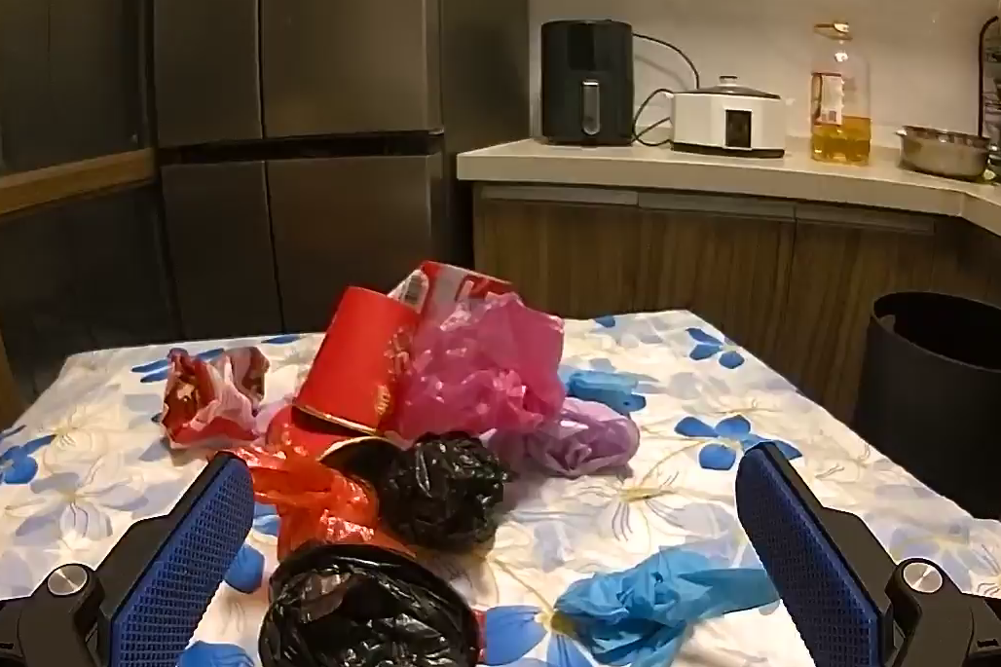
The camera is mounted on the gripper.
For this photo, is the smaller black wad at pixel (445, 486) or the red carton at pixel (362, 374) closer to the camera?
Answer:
The smaller black wad
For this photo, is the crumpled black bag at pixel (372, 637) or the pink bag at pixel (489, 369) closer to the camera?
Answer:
The crumpled black bag
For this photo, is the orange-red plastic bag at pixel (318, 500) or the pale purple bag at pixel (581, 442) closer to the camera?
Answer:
The orange-red plastic bag
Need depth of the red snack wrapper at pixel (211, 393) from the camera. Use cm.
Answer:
40 cm
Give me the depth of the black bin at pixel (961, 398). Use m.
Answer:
0.37 m
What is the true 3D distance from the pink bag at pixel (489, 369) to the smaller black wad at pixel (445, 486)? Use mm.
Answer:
93 mm
